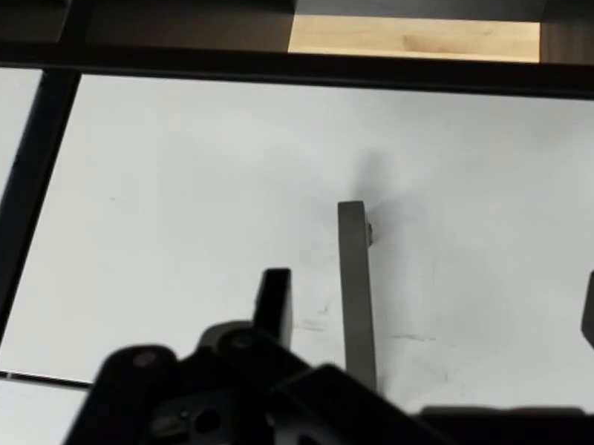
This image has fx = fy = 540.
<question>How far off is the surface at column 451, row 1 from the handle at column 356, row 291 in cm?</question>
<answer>59.9 centimetres</answer>
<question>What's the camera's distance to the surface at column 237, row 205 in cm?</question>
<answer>27.5 centimetres</answer>
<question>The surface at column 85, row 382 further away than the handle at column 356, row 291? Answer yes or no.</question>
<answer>yes</answer>
